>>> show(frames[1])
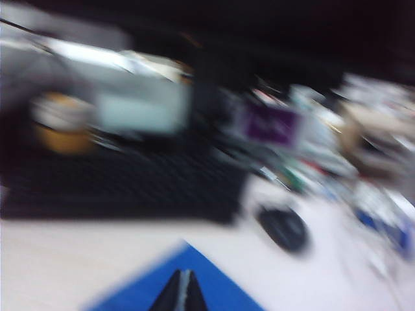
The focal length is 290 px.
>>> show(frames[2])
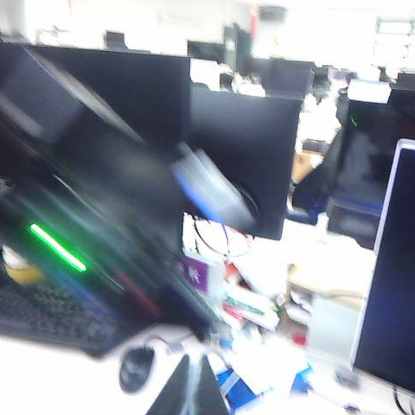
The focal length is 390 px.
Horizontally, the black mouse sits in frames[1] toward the right.
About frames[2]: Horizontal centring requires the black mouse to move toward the right.
